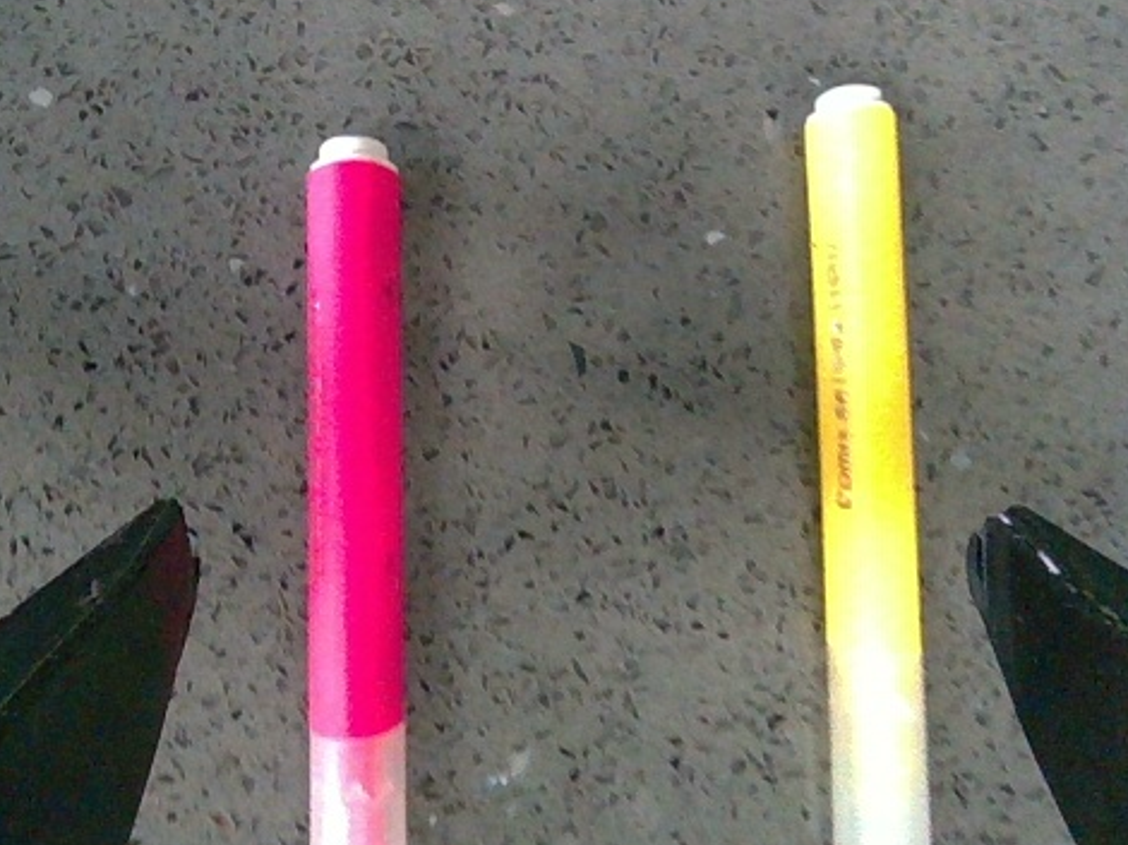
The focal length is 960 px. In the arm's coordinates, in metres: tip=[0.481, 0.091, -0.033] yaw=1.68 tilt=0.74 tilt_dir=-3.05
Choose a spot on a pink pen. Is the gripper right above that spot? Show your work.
Pink pen: pixel (356, 656)
Spot straight below the gripper: (524, 531)
Error right in the image ≈ -0.026 m
Error up in the image ≈ -0.019 m
Image right, in the arm's axes = (cos(yaw), sin(yaw)) = (cos(1.68), sin(1.68)) = (-0.109, 0.994)
Image up, in the arm's axes = (-sin(yaw), cos(yaw)) = (-0.994, -0.109)
Move = error right * image right + error up * image up = -0.026 * (-0.109, 0.994) + (-0.019) * (-0.994, -0.109) = (0.022, -0.024) m
New position = tip + move = (0.481, 0.091) + (0.022, -0.024) = (0.503, 0.067) m
Length of the move = sqrt(0.022^2 + (-0.024)^2) = 0.033 m
Lined up (within 0.02 m)? 0.033 >= 0.02, so no
